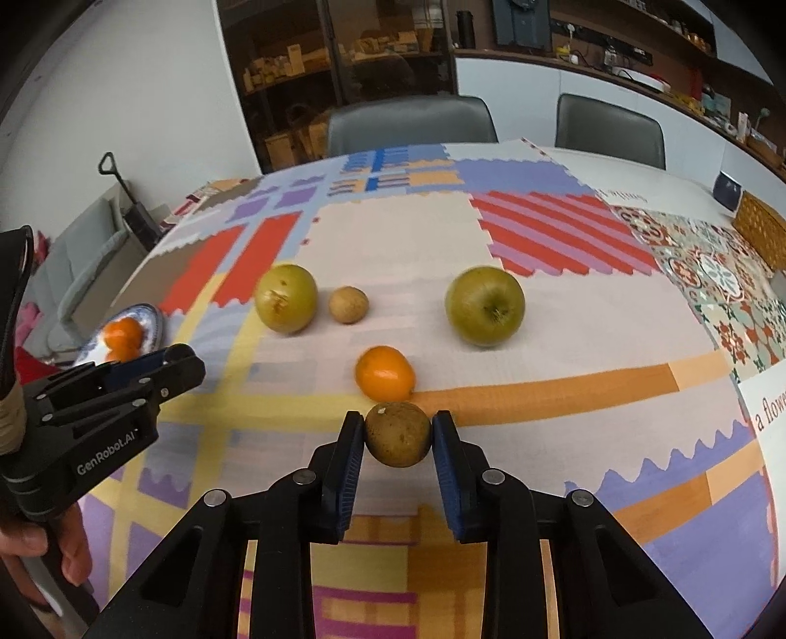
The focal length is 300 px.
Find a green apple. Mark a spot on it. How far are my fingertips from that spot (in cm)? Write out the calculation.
Where the fingertips would meet: at (400, 422), depth: about 12.9 cm
Green apple: at (484, 306), depth: about 16.1 cm
Forward = object depth - fingertip depth = 16.1 - 12.9 = 3.2 cm
Right of the fingertips: about 4.6 cm
Down from the fingertips: about -5.4 cm
Total distance = sqrt(forward^2 + right^2 + down^2) = sqrt(3.2^2 + 4.6^2 + (-5.4)^2) = 7.8 cm
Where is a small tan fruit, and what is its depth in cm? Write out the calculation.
Location: (348, 305)
Edges: (328, 305), (369, 305)
Size in pixels = 369 - 328 = 41 px
Real size: about 2.8 cm
Distance = focal length * real size / size in pixels = 300 * 2.8 / 41 = 20.5 cm
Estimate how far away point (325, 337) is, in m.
0.209
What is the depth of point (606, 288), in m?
0.208
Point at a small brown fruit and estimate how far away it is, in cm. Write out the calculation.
Location: (397, 434)
Edges: (398, 401), (398, 468)
Size in pixels = 468 - 401 = 67 px
Real size: about 2.5 cm
Distance = focal length * real size / size in pixels = 300 * 2.5 / 67 = 11.2 cm
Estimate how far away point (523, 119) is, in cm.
80.7
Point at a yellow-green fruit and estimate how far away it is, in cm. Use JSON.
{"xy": [286, 299], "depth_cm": 18.5}
